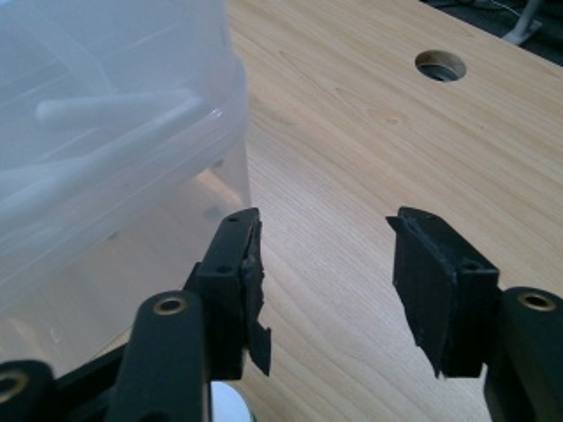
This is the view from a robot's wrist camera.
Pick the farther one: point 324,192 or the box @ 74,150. point 324,192
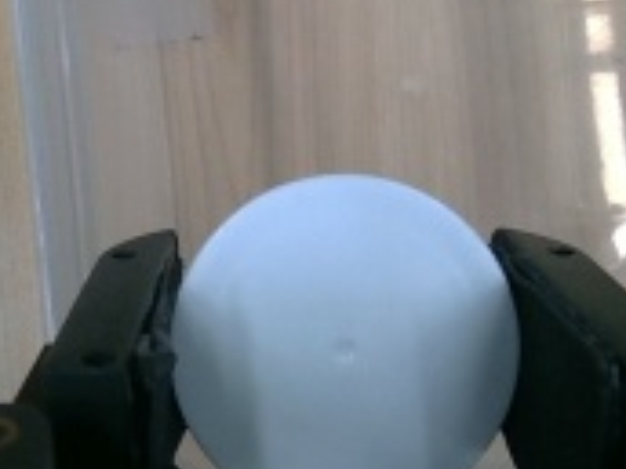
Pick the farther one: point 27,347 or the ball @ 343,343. point 27,347
